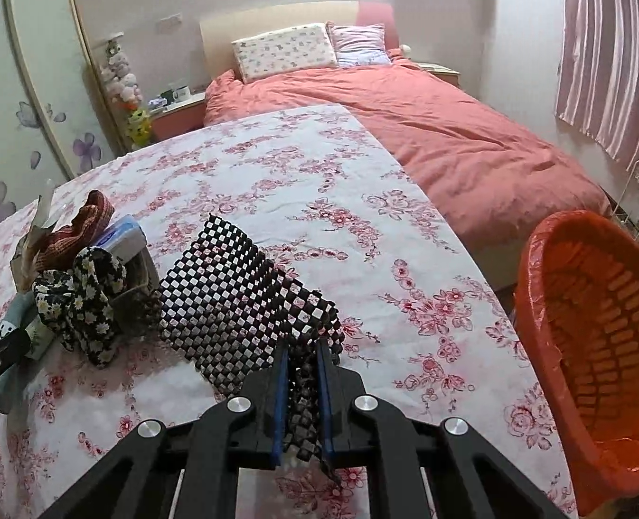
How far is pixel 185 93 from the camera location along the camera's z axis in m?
1.677

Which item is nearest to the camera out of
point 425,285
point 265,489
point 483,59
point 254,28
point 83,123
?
point 265,489

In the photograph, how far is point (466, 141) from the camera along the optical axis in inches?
34.25

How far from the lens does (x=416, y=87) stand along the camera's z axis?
135.6 centimetres

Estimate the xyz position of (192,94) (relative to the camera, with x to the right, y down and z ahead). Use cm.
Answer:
(-90.7, -122.4, 175.5)

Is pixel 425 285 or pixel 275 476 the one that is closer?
pixel 275 476

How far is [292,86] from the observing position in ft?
4.675

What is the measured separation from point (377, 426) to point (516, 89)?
305.5 cm

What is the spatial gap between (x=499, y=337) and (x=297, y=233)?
148 mm

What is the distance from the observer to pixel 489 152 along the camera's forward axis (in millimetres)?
787

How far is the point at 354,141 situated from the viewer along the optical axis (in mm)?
302

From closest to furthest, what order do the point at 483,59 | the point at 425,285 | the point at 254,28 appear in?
1. the point at 425,285
2. the point at 254,28
3. the point at 483,59

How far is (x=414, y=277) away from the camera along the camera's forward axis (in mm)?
172

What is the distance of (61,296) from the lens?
0.408 feet

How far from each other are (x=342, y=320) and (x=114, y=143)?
2407mm

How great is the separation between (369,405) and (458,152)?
91.6 centimetres

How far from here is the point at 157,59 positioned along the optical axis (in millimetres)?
1519

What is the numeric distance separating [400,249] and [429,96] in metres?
1.428

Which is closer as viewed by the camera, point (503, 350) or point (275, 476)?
point (275, 476)

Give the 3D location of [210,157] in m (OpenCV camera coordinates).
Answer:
(-0.123, -0.118, 0.306)

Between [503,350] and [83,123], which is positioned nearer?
[503,350]

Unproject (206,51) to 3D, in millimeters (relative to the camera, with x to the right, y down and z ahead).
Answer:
(-758, -1479, 1565)

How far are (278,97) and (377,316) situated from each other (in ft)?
4.701
